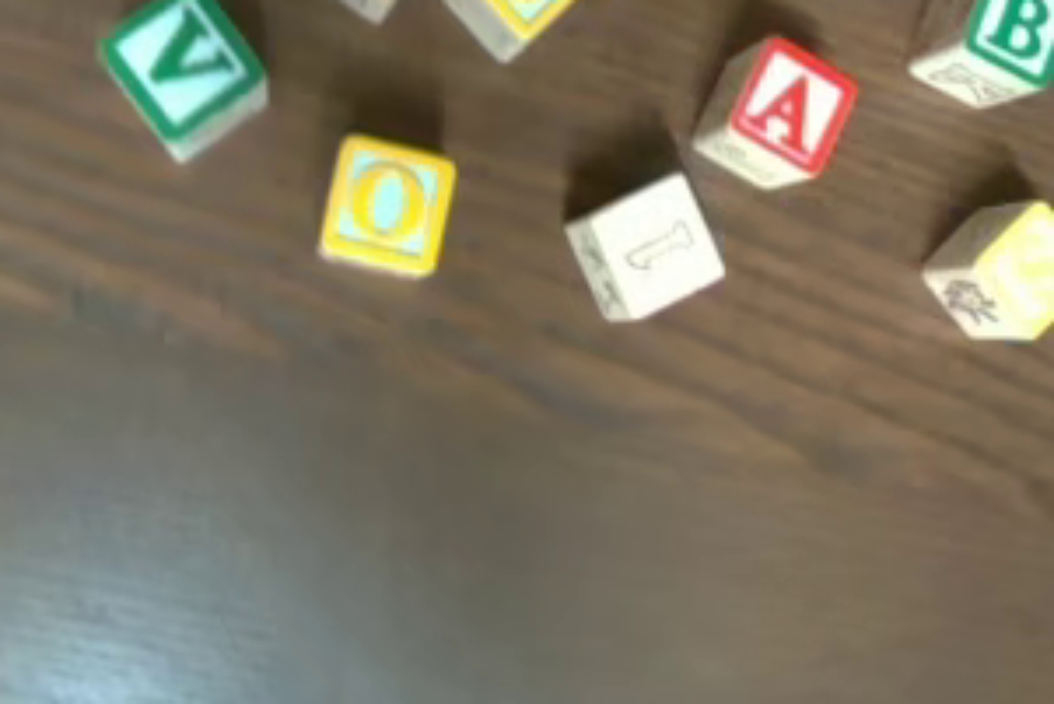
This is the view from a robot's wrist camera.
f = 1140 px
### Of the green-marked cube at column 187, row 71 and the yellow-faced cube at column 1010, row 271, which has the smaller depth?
The green-marked cube

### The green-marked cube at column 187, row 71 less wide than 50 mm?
Yes

